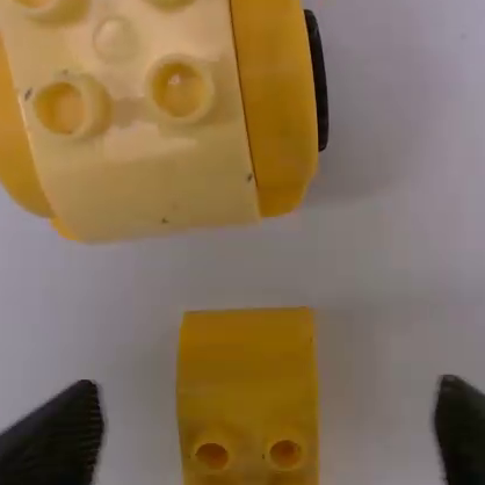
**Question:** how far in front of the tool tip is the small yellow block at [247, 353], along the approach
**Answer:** Looks like 0.8 cm.

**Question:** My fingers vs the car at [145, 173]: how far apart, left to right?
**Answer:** 1.8 cm left, more or less.

